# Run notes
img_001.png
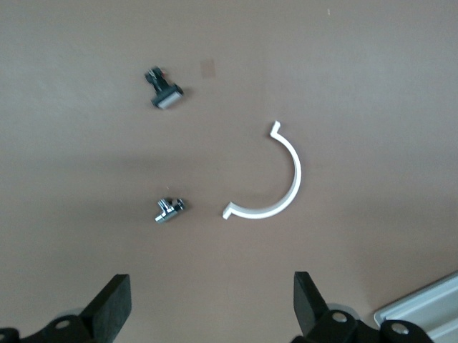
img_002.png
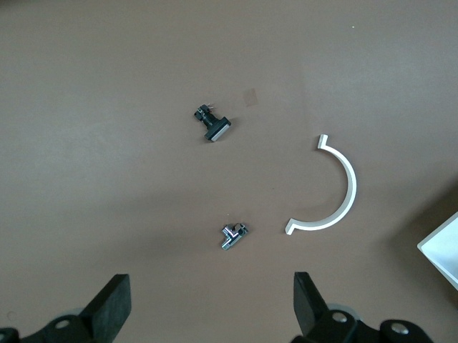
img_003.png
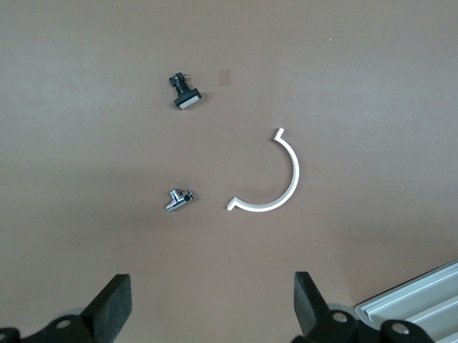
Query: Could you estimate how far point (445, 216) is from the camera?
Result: 57.8 cm.
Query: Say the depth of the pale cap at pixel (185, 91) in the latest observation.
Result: 53.2 cm.
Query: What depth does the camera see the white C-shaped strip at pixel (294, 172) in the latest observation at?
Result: 56.2 cm.
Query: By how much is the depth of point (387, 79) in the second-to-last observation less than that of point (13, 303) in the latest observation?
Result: 13.8 cm.
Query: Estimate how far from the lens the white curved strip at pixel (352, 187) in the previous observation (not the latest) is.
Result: 50.3 cm.
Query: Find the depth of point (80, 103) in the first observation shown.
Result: 49.3 cm.
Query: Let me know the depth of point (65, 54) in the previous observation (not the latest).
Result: 52.4 cm.
